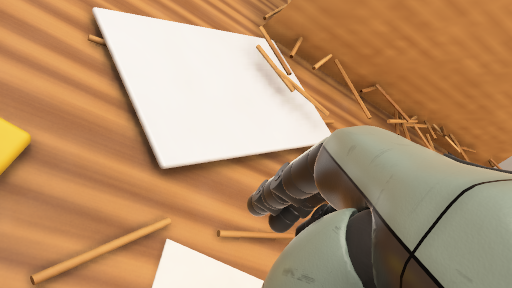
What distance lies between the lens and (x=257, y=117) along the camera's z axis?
1.525 feet

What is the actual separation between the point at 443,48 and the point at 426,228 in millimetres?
664

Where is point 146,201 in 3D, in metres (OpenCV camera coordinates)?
(-0.093, 0.049, 0.321)

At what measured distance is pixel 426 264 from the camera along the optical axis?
2.51 inches

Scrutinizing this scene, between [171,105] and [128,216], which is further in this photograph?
[171,105]

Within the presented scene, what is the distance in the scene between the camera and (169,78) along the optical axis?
1.332 ft

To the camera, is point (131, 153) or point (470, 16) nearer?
point (131, 153)

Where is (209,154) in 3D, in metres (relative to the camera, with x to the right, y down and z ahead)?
(-0.047, 0.011, 0.378)

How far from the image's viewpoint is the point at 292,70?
630 mm

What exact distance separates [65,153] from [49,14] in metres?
0.163

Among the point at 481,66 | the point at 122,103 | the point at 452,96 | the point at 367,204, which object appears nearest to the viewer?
the point at 367,204

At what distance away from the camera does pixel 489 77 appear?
68.6 cm

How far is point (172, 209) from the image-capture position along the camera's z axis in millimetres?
332

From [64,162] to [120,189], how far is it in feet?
0.156

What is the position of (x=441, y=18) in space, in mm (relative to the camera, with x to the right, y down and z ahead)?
(295, -199, 598)

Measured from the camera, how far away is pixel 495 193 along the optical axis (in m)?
0.065

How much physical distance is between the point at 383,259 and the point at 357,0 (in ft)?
1.893

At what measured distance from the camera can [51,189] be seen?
0.278 m

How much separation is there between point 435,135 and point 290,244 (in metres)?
0.819

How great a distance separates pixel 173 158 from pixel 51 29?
0.175 metres

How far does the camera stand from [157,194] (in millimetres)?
332

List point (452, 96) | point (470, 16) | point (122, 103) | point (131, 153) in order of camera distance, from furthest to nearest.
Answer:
1. point (452, 96)
2. point (470, 16)
3. point (122, 103)
4. point (131, 153)

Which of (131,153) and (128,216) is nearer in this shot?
(128,216)
